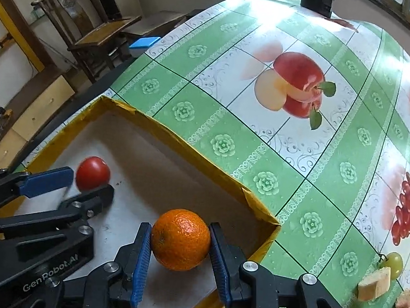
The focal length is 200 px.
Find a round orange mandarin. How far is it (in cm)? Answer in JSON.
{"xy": [181, 239], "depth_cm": 10.2}
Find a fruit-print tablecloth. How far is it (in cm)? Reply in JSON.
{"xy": [288, 130], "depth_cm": 15.7}
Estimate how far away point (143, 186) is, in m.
0.16
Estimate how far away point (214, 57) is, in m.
0.18
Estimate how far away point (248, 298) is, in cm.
6.2
